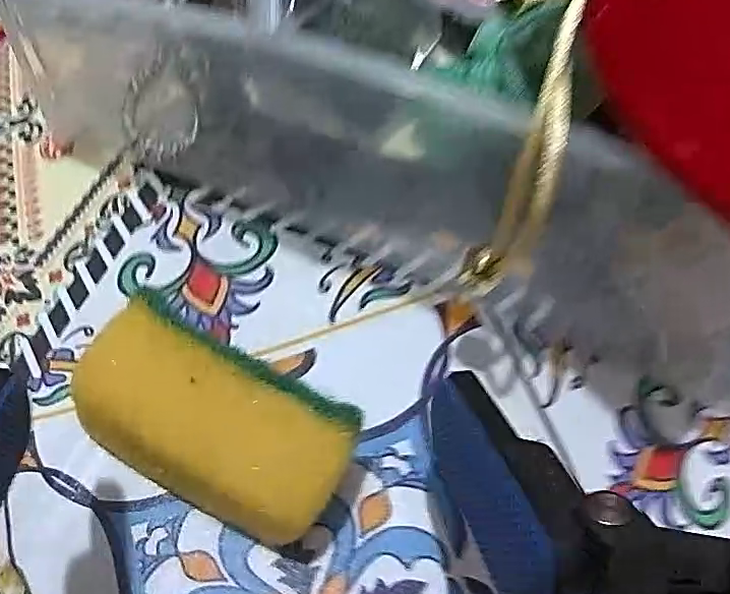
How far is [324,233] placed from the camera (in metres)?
0.186

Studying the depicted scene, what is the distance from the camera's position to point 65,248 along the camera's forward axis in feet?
0.606

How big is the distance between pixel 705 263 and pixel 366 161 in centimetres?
8.2

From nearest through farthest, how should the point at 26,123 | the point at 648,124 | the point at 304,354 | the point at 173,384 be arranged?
the point at 648,124
the point at 173,384
the point at 304,354
the point at 26,123

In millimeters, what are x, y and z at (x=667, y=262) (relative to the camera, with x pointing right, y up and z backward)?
(67, 6, -127)

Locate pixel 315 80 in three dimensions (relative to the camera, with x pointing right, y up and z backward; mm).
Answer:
(-10, 46, -130)

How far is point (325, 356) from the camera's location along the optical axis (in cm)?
17.2

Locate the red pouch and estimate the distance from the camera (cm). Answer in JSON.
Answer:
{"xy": [723, 87], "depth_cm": 10.9}

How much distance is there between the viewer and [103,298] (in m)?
0.176

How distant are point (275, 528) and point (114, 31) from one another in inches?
4.94

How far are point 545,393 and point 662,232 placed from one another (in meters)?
0.063

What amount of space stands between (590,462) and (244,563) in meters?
0.093

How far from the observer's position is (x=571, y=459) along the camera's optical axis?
160mm

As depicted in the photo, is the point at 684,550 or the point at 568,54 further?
the point at 568,54

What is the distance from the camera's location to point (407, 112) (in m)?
0.126

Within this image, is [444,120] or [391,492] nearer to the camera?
[444,120]

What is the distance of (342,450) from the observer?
0.128 meters

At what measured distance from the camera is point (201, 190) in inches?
7.80
